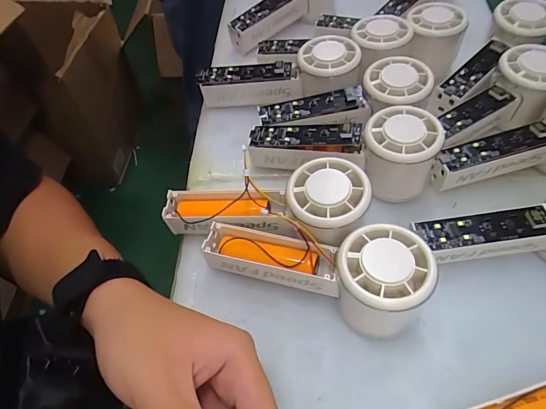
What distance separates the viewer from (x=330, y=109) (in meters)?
0.331

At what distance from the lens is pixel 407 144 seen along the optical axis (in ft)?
0.909

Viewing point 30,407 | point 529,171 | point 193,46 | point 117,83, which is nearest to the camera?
point 30,407

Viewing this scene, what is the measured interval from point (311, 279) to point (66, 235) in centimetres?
19.2

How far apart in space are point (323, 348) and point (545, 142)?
0.241 metres

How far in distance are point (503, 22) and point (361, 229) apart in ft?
0.975

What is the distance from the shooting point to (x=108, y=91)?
45.31 inches

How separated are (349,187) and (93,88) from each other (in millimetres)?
1080

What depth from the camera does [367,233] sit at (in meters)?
0.242

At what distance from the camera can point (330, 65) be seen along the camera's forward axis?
0.332m

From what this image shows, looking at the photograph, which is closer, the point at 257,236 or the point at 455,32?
the point at 257,236

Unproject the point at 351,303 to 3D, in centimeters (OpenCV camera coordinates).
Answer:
(5.5, 6.9, 26.3)

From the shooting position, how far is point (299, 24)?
467mm

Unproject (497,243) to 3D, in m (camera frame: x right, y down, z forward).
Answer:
(0.157, 0.027, 0.264)

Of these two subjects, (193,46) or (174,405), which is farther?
(193,46)

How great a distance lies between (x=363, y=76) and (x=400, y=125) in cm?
6.9

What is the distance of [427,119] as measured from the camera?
0.292 metres

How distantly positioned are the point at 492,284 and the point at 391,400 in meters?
0.116

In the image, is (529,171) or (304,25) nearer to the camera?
(529,171)

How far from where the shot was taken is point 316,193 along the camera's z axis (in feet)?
0.837

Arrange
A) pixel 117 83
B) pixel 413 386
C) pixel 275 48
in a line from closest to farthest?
pixel 413 386 < pixel 275 48 < pixel 117 83

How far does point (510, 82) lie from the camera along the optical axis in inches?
13.16

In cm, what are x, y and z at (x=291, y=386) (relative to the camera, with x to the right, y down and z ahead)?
(1.2, 11.7, 24.1)
